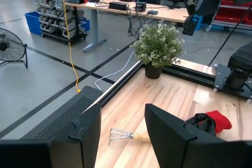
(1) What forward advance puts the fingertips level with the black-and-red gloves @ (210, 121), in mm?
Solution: About 243 millimeters
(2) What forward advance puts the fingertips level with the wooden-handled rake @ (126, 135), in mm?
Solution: About 238 millimeters
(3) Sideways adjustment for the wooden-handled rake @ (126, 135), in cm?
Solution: Right: 3.3 centimeters
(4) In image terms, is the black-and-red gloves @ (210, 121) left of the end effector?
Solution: No
